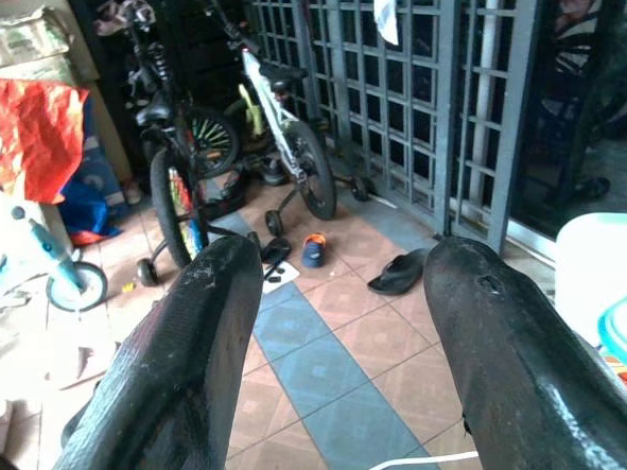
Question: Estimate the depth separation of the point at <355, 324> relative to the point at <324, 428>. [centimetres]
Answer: 20.8 cm

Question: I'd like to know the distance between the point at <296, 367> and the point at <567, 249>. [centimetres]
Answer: 81.5 cm

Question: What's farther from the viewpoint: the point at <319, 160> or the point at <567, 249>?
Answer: the point at <319, 160>

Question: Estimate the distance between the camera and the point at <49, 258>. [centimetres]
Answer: 122.9 cm

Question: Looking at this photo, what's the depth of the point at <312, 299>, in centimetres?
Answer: 127.0 cm

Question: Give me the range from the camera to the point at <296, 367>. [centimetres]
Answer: 109.8 cm

